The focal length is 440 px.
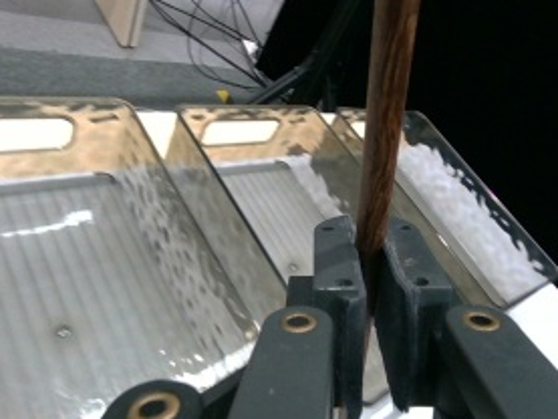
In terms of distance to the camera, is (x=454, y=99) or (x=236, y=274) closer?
(x=236, y=274)

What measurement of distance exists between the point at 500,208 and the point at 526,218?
680 mm

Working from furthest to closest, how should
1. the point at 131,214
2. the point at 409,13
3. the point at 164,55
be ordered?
1. the point at 164,55
2. the point at 131,214
3. the point at 409,13

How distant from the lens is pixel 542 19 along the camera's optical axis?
945 millimetres

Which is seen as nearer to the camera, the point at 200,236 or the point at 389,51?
the point at 389,51

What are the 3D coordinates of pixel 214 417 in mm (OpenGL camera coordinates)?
(-9, -30, -64)

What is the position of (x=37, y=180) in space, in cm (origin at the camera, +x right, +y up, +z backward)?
(-18.0, 2.2, -35.0)

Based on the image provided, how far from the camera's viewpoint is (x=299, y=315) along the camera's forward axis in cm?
7.3

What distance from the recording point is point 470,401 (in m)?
0.057

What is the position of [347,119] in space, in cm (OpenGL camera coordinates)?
(7.4, 9.5, -46.4)

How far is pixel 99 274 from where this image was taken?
318 mm

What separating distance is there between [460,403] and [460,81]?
1.203 meters

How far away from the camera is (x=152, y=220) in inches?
13.17

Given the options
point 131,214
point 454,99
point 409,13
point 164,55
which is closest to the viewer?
point 409,13

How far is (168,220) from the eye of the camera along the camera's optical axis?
314 millimetres

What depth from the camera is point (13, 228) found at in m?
0.317

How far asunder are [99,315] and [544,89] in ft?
3.458

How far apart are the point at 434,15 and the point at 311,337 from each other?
1.271 m

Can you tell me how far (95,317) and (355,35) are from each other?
129.3 centimetres

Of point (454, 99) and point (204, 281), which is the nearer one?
point (204, 281)

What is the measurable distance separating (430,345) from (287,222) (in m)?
0.354

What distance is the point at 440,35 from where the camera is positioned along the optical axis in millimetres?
1138

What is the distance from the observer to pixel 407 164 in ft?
1.902
